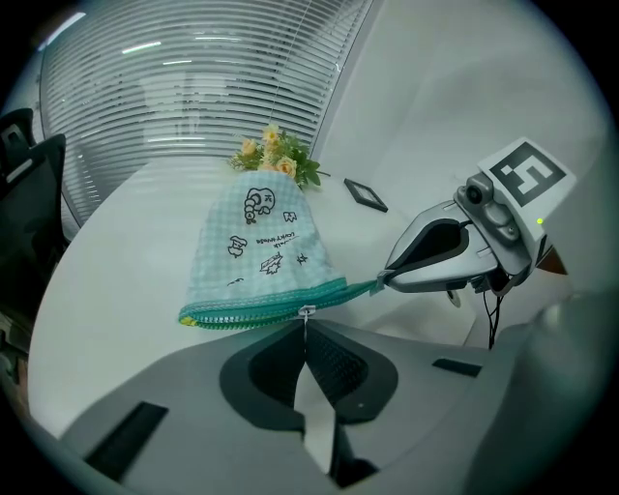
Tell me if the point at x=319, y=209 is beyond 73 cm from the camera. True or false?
false

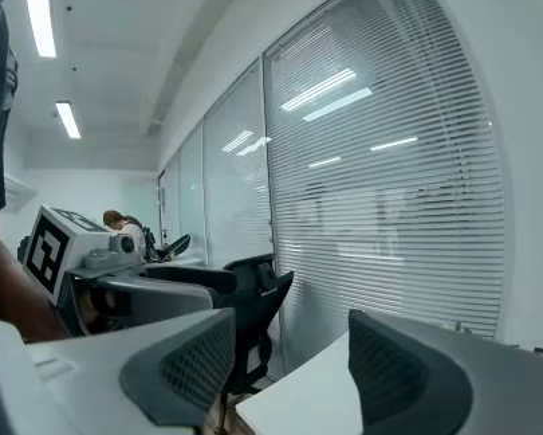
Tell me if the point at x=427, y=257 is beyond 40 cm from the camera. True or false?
true

